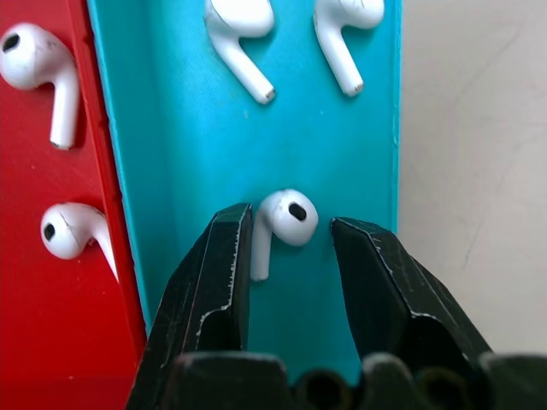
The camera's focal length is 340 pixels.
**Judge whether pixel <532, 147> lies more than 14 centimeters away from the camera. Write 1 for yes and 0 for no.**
0

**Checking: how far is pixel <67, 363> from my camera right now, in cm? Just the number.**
11.5

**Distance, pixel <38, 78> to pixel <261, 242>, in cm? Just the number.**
7.2

